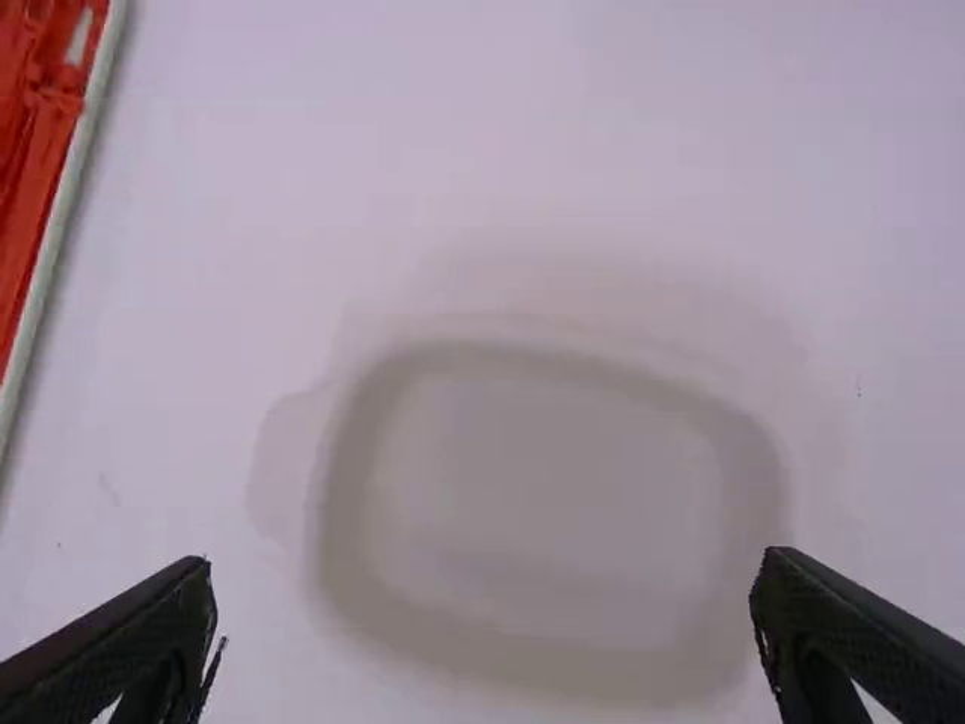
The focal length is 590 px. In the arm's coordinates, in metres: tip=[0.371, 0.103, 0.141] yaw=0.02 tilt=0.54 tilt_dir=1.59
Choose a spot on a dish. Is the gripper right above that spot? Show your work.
Dish: at (528, 496)
Where the gripper would land: (490, 480)
Offset right in the picture ≈ 0.017 m
Offset up in the picture ≈ -0.007 m
Picture right, in the arm's axes = (cos(yaw), sin(yaw)) = (cos(0.02), sin(0.02)) = (1.000, 0.020)
Picture up, in the arm's axes = (-sin(yaw), cos(yaw)) = (-0.020, 1.000)
Move = offset right × picture right + offset up × picture up = 0.017 × (1.000, 0.020) + (-0.007) × (-0.020, 1.000) = (0.017, -0.007) m
New position = tip + move = (0.371, 0.103) + (0.017, -0.007) = (0.388, 0.096) m
Length of the move = √(0.017² + (-0.007)²) = 0.018 m
Lined up (within 0.02 m)? 0.018 < 0.02, so yes
